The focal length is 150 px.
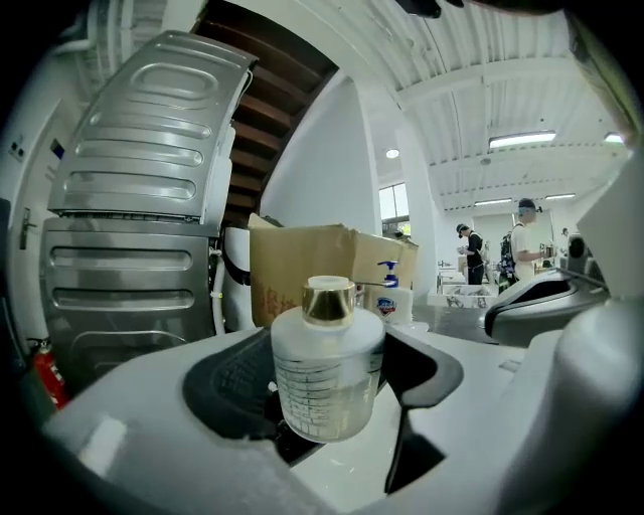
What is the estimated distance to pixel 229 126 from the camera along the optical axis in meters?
0.43

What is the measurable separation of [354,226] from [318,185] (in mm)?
517

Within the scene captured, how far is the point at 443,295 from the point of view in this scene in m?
0.83

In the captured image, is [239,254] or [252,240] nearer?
[252,240]

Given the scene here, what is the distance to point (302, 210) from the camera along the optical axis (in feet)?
4.34

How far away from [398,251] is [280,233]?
1.183 feet

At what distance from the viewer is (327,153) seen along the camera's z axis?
1.11m

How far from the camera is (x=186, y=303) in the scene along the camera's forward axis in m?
0.28

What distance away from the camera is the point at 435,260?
127.7 cm

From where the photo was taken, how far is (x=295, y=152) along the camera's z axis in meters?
1.44

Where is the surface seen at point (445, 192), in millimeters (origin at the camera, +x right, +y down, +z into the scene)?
(3439, -1804, 3514)

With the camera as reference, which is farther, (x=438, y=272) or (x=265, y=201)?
(x=265, y=201)

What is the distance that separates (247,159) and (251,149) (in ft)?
0.38

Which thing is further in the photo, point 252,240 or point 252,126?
point 252,126

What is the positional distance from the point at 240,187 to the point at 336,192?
120.8cm

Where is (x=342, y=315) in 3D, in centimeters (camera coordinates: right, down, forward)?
(0.8, 2.8, 6.8)

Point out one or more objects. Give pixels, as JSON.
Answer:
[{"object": "frosted glass bottle", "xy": [327, 378]}]

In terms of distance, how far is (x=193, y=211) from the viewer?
301 mm
